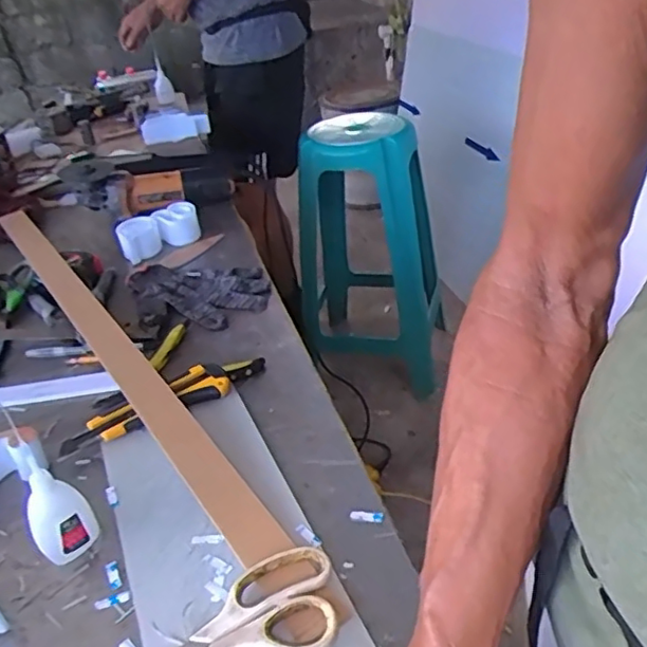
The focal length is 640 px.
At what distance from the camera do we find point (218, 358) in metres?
0.70

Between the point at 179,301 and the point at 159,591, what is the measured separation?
0.42 metres

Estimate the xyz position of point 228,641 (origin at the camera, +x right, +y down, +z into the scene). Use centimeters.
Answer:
(-6.1, 20.6, 41.4)

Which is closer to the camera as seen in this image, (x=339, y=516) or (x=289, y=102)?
(x=339, y=516)

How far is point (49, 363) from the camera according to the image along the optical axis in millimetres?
713

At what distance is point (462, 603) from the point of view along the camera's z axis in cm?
31.5

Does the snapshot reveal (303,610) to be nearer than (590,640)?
No

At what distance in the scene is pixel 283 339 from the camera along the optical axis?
0.72 m

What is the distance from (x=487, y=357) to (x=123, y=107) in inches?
59.23

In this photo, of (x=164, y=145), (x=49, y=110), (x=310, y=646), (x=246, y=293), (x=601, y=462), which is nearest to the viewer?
(x=601, y=462)

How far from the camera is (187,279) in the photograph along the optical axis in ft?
2.79

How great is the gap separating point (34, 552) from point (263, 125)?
128.6cm

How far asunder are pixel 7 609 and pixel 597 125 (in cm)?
49.9

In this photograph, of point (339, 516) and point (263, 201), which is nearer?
point (339, 516)

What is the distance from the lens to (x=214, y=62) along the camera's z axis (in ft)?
5.32

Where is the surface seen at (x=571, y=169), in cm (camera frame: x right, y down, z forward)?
(11.4, -7.1, 29.4)

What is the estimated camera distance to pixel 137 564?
48.4 cm

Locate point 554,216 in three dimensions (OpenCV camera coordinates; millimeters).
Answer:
(114, -53, 316)

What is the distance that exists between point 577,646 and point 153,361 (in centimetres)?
51.0

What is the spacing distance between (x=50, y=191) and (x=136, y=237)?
0.35 meters

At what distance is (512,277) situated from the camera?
354mm

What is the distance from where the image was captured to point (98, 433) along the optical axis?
59.4cm

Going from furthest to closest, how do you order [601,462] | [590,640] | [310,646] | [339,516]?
[339,516], [310,646], [590,640], [601,462]
